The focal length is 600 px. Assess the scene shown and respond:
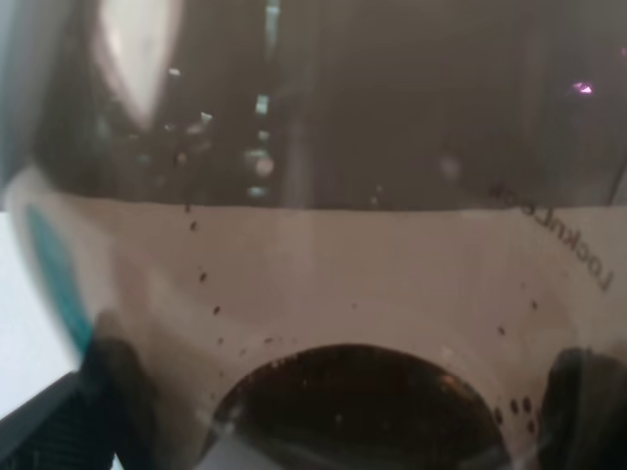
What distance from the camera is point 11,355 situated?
254 mm

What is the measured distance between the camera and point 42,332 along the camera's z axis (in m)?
0.260

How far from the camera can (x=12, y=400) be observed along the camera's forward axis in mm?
238

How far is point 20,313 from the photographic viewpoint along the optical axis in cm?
26.8

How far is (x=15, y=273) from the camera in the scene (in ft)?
0.928

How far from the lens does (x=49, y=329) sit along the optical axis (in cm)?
26.1

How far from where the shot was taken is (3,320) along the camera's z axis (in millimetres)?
267

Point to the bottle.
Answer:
(333, 275)
